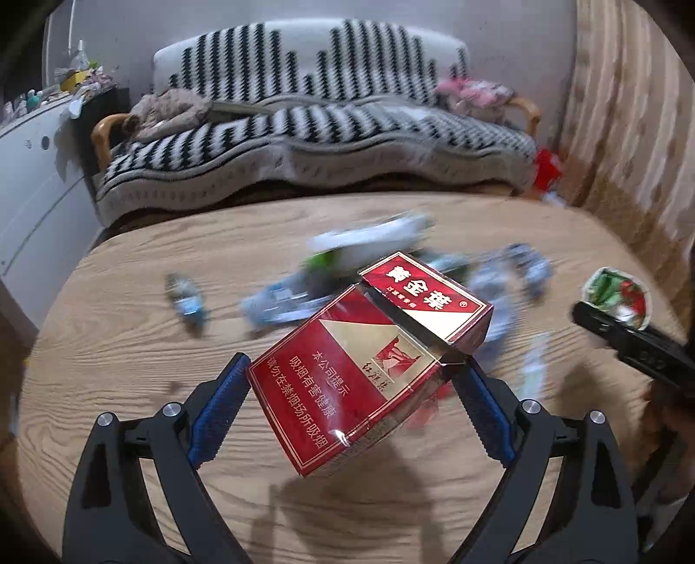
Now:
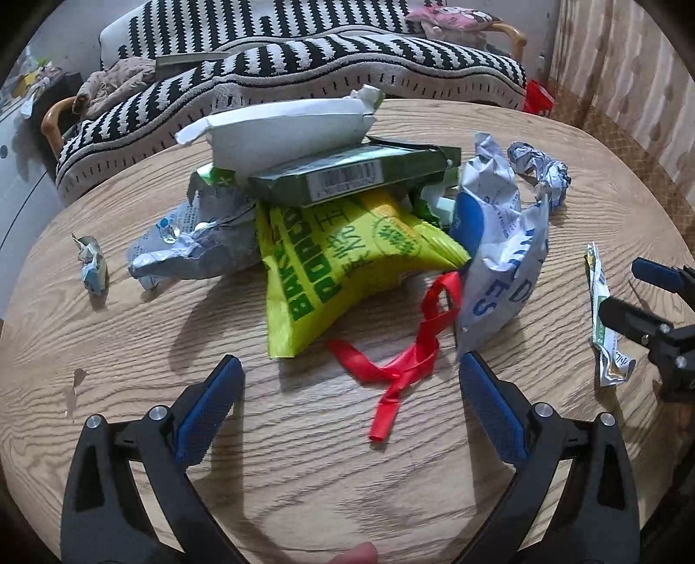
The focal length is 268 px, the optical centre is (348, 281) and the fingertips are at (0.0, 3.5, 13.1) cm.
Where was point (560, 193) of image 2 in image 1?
[542, 283]
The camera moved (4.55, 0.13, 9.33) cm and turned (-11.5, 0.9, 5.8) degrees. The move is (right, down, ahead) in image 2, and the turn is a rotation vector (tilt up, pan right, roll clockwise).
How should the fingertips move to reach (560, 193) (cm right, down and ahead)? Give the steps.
In image 1: (542, 283)
Lens distortion: too large to triangulate
Estimated depth ~ 15.5 cm
Right of the camera ~ 17.0 cm
Down from the camera ~ -7.0 cm
From the fingertips = (right, down, depth) - fingertips = (17.0, -7.0, 15.5) - (0.0, 3.5, 13.1) = (17.0, -10.5, 2.4) cm
Would closing now pinch that exact spot? no
